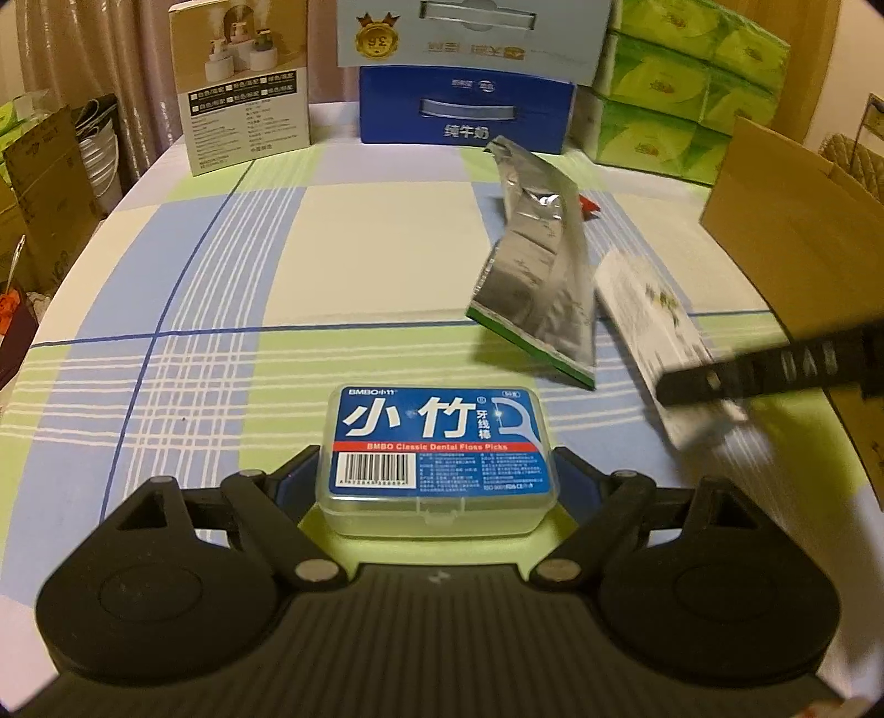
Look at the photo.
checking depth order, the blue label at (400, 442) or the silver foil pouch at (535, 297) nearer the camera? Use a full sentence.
Of the blue label at (400, 442) and the silver foil pouch at (535, 297), the camera is closer to the blue label.

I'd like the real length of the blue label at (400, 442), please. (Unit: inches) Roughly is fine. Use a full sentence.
Tip to tip, the blue label at (400, 442) measures about 3 in.

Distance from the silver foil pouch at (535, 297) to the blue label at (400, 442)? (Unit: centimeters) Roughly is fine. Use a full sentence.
The 3D distance between the blue label at (400, 442) and the silver foil pouch at (535, 297) comes to 11 cm.

